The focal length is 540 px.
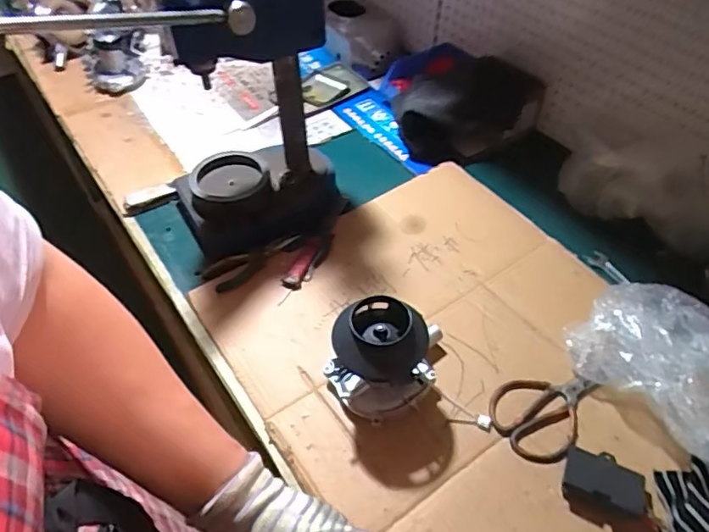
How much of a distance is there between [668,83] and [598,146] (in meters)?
0.151

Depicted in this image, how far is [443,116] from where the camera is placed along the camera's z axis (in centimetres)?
93.6

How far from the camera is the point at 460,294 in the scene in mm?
793

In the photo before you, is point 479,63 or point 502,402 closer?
point 502,402

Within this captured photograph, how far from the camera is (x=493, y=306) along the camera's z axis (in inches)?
30.70

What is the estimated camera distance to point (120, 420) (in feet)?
1.155

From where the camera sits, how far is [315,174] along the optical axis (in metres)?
0.927

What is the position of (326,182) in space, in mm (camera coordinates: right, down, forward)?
(-49, -145, 937)

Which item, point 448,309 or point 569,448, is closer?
point 569,448

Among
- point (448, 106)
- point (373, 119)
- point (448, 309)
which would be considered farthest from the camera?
point (373, 119)

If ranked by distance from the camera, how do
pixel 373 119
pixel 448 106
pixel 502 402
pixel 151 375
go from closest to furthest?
pixel 151 375, pixel 502 402, pixel 448 106, pixel 373 119

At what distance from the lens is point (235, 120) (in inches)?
43.07

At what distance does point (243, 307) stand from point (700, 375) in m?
0.582

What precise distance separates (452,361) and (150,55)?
3.351ft

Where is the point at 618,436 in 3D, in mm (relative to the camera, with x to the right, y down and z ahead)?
(316, 205, 648)

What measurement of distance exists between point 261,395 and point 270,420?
0.039m

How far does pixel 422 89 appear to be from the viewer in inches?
38.03

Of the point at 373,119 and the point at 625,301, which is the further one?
the point at 373,119

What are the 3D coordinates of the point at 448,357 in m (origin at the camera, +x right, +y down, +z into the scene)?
(0.124, 0.121, 0.716)

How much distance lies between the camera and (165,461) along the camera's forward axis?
1.195 feet

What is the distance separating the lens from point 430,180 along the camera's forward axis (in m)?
0.943

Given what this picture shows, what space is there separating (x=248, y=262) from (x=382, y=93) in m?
0.502

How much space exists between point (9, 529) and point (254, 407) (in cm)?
51.1
